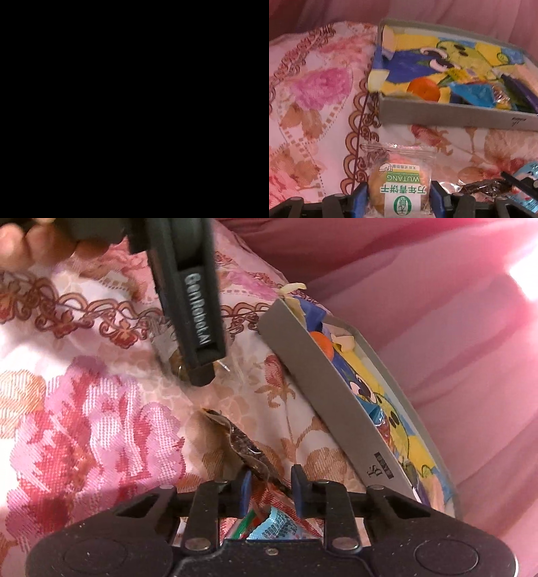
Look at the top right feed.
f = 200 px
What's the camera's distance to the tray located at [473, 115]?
Roughly 216 millimetres
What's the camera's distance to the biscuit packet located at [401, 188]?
Roughly 126 millimetres
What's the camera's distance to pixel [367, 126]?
Roughly 218 millimetres
